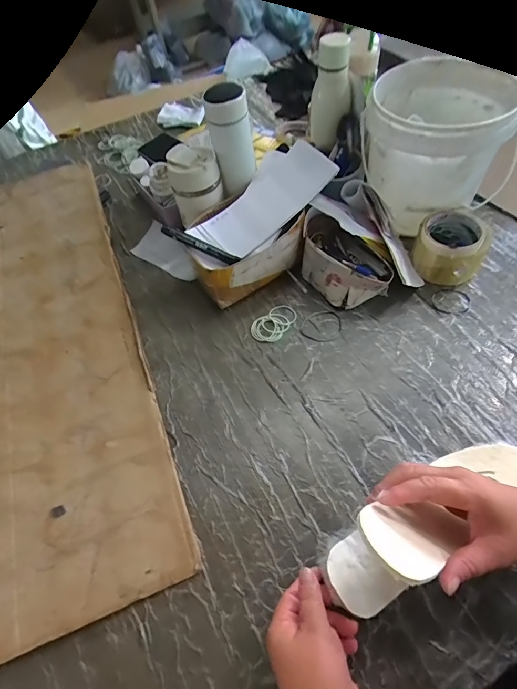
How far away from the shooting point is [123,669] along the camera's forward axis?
373mm

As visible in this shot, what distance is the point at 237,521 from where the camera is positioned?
0.44 metres

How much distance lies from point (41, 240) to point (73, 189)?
144mm

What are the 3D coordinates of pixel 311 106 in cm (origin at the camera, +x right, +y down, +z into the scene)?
(8.9, -40.2, 63.8)

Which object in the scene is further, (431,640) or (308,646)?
(431,640)

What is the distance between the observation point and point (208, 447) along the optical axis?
493mm

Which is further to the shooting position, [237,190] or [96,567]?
[237,190]

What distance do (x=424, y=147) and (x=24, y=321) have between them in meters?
0.65

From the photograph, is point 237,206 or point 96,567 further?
point 237,206

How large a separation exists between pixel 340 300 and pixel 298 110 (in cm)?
53.0

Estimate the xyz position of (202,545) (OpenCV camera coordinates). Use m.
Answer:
(-0.063, 0.227, 0.427)

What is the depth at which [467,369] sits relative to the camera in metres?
0.52

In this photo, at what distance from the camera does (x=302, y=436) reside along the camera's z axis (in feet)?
1.61

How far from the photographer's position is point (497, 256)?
2.018ft

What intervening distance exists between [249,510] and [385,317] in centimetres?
34.0

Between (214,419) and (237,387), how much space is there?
5.7 centimetres

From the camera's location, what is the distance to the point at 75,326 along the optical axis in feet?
1.94

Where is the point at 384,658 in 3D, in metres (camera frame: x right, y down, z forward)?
(0.119, 0.296, 0.357)

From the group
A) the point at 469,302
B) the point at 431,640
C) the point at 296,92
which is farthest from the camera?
the point at 296,92

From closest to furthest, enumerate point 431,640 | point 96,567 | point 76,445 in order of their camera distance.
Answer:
point 431,640 → point 96,567 → point 76,445

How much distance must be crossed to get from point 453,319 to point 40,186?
2.680 ft

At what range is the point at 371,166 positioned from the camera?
61.7cm

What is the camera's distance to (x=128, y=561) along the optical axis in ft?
1.36
